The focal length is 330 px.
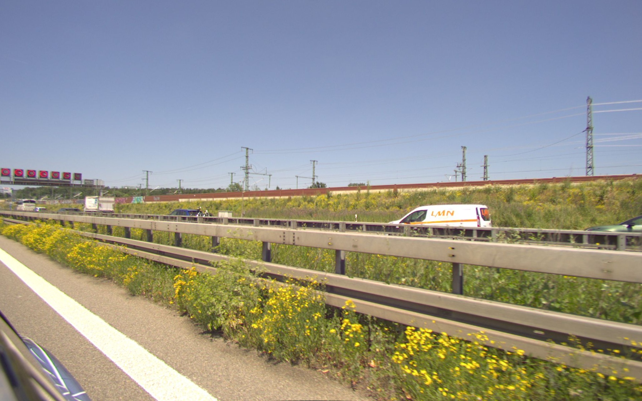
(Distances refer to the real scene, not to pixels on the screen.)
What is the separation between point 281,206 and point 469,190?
80.4 ft

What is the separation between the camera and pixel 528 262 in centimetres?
243

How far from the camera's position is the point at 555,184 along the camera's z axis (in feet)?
87.6

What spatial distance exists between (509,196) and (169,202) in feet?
235

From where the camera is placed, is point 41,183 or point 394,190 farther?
point 41,183

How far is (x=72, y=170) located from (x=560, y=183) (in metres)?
83.3

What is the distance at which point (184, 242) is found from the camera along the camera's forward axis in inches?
355

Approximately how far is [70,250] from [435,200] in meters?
28.6

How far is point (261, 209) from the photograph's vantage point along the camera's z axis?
1898 inches

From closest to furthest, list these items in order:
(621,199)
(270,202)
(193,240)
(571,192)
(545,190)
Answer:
(193,240)
(621,199)
(571,192)
(545,190)
(270,202)

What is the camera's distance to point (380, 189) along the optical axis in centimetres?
3956

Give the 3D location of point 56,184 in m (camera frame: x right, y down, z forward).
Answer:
(-53.34, -2.93, 68.45)

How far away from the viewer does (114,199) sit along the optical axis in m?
56.6

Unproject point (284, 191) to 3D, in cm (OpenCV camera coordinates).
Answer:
(-483, -116, 5111)

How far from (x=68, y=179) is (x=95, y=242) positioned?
77.5 metres

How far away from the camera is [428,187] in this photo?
1398 inches

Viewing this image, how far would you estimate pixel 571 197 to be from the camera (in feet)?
80.9

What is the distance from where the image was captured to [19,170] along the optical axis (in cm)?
6418

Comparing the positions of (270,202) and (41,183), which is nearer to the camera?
(270,202)

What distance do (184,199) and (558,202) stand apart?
67.8 m

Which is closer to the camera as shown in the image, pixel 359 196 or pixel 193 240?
pixel 193 240

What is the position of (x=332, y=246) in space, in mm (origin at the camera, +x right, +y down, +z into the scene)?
(711, 1955, 14374)

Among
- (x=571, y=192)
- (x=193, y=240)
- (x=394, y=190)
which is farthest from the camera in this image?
(x=394, y=190)
